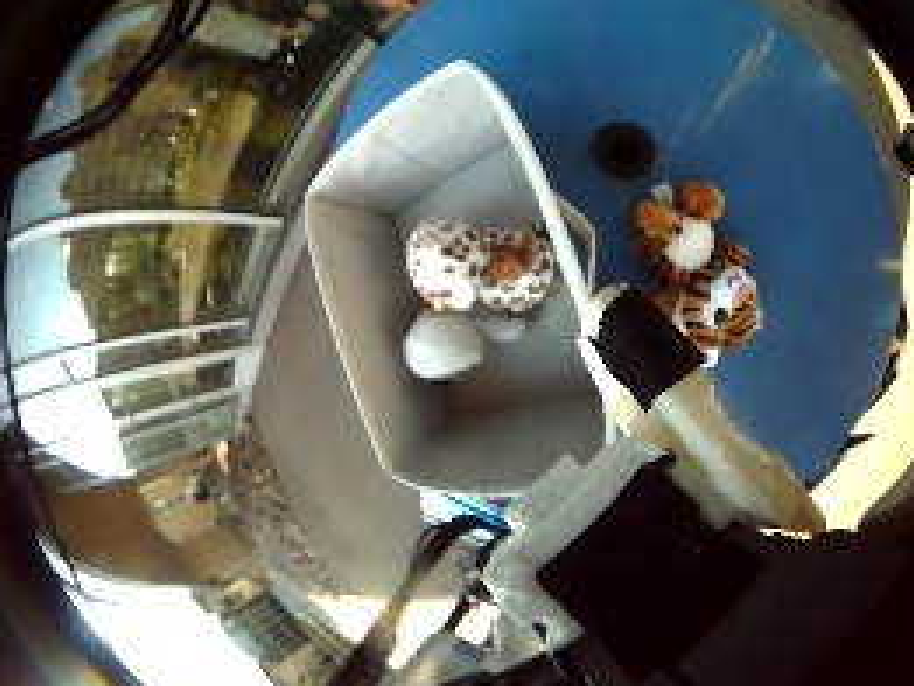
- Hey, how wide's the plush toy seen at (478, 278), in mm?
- 113 mm
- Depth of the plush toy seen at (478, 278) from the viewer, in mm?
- 238 mm
